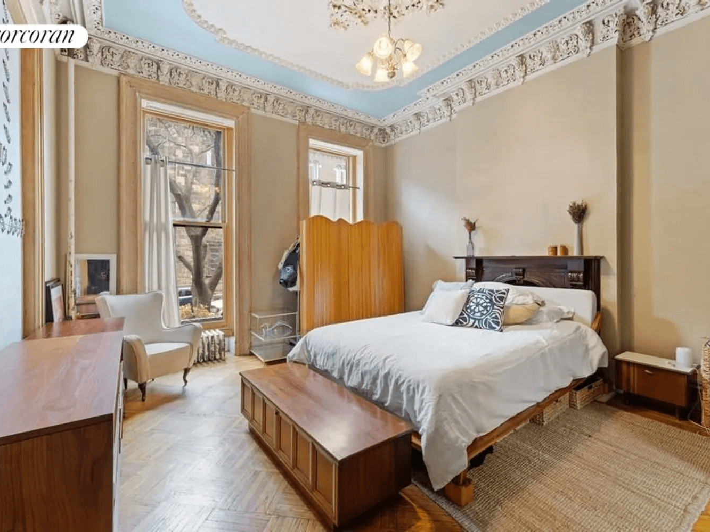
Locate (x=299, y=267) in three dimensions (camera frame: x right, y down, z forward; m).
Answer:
(-0.69, 0.02, 4.02)

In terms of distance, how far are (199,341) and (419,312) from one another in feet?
7.68

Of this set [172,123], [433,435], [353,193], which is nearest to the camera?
[433,435]

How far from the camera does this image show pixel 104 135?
10.6 feet

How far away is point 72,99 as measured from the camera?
2.95m

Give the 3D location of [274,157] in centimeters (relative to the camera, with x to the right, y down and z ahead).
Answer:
(-108, -145, 429)

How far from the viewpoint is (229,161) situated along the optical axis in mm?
4087

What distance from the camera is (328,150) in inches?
200

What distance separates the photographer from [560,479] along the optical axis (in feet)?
6.11

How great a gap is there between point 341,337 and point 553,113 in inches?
122

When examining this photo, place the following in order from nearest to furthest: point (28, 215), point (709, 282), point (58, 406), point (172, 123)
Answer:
point (58, 406), point (28, 215), point (709, 282), point (172, 123)

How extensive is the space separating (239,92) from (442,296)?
3.44 m

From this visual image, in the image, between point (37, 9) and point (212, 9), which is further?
point (212, 9)

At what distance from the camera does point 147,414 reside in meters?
2.58

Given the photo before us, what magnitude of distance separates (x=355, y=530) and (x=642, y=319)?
9.95 ft

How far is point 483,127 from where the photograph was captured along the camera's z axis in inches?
155

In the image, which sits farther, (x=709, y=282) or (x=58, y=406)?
(x=709, y=282)

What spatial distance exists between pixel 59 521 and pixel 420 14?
3630 millimetres

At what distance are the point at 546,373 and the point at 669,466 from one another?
785mm

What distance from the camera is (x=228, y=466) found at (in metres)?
1.97

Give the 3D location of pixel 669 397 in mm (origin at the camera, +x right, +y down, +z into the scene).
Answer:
(2421, 1015, 2523)

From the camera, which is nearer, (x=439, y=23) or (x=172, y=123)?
(x=439, y=23)

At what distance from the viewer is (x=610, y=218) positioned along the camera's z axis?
296cm
